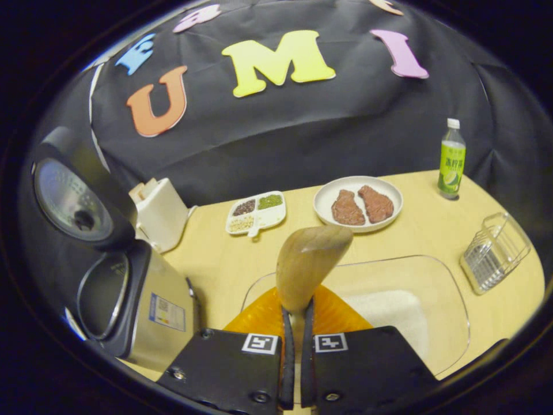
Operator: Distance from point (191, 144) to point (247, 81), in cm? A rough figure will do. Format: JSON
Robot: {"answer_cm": 33}
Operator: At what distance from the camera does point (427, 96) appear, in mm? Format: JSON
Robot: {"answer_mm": 394}
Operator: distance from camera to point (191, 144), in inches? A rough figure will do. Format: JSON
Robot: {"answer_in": 24}
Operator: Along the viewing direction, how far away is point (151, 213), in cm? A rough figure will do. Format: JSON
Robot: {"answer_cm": 40}
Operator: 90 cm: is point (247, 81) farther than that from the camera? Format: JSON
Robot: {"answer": false}
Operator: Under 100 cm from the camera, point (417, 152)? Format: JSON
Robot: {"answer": true}
